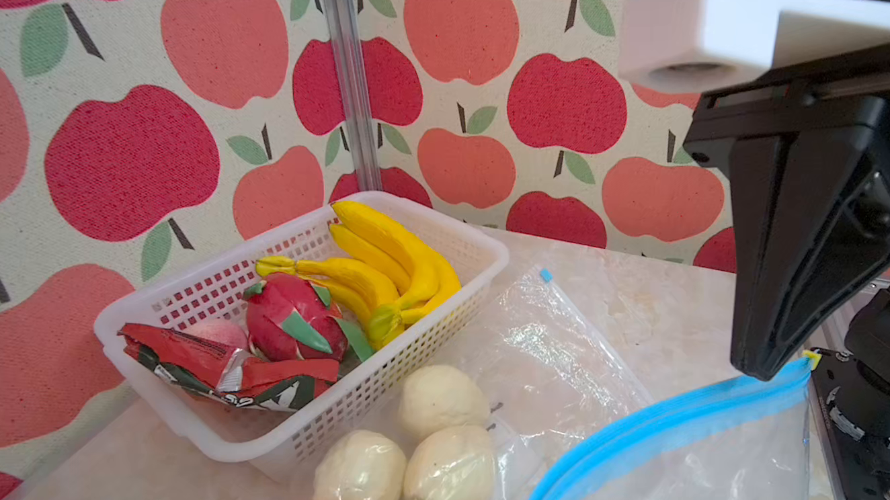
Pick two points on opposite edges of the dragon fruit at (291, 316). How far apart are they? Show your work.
Real span ~ 9.2 cm
Opposite edges: (247, 316), (340, 316)
Span in the image = 340 - 247 = 93 px
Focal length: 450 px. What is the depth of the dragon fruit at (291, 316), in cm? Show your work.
Depth = focal length * real span / span in the image = 450 * 9.2 / 93 = 44.5 cm
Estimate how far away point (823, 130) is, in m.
0.142
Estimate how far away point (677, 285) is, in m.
0.671
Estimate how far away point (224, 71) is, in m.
0.573
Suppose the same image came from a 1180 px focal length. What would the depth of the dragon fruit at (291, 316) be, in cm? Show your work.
Depth = focal length * real span / span in the image = 1180 * 9.2 / 93 = 116.7 cm
